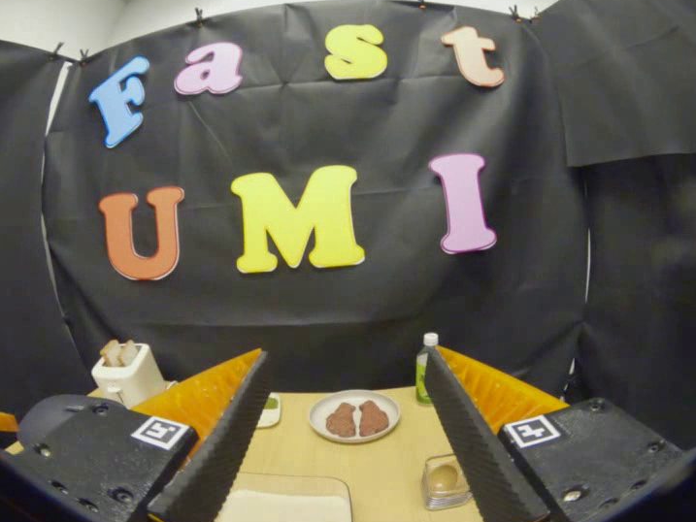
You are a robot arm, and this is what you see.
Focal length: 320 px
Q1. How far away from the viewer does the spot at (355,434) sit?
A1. It's roughly 55.9 centimeters from the lens.

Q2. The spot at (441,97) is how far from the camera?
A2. I'd say 79.9 centimeters.

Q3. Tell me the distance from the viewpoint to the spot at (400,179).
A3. Around 83.5 centimeters.

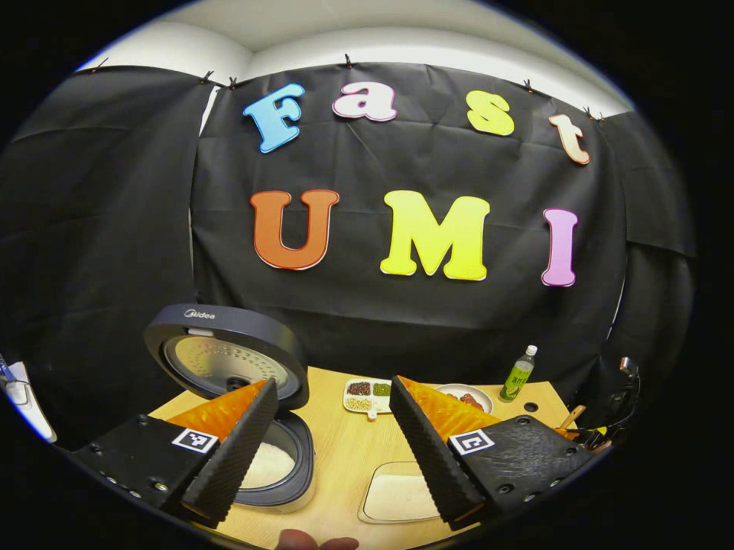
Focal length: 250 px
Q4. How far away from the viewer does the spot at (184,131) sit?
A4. It's roughly 57.5 centimeters from the lens.

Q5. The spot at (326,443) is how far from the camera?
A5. I'd say 40.4 centimeters.

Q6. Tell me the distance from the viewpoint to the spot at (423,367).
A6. Around 78.9 centimeters.

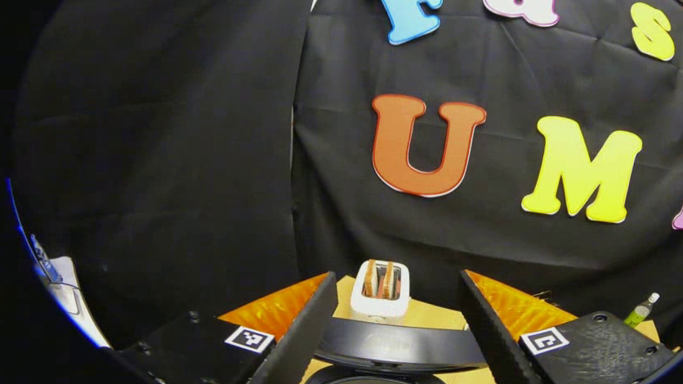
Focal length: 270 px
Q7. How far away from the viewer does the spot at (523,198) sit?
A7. It's roughly 55.3 centimeters from the lens.

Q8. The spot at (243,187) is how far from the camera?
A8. I'd say 76.8 centimeters.

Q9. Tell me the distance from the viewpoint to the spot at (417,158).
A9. Around 67.4 centimeters.

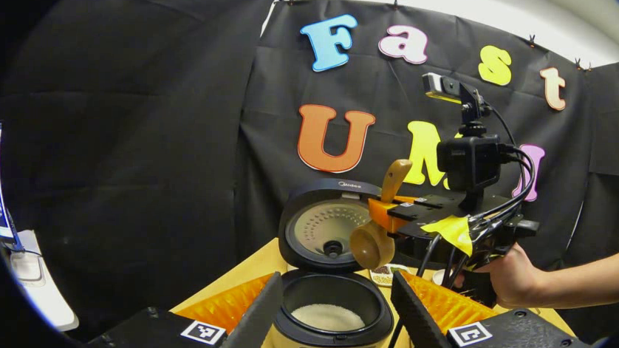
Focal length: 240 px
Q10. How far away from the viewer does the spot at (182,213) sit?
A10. It's roughly 83.9 centimeters from the lens.

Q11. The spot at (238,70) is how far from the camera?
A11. I'd say 89.7 centimeters.

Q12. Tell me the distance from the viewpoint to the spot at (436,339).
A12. Around 6.0 centimeters.

